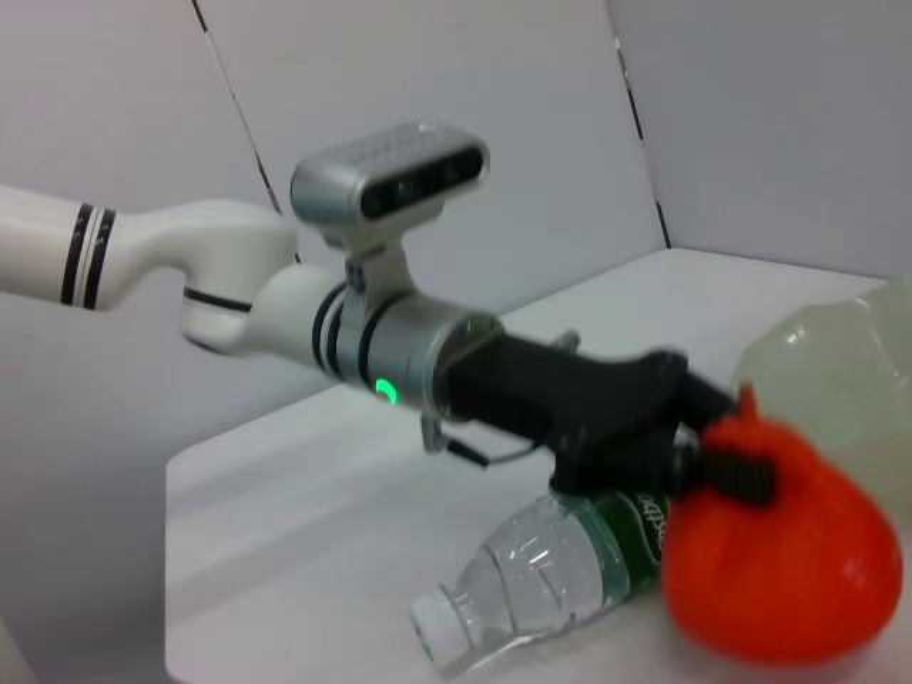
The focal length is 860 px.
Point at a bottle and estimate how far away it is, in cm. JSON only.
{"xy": [549, 569], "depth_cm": 39.7}
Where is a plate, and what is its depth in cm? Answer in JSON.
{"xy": [832, 355], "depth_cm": 52.6}
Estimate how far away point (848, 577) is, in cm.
28.7
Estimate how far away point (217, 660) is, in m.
0.492
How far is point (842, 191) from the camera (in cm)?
70.3
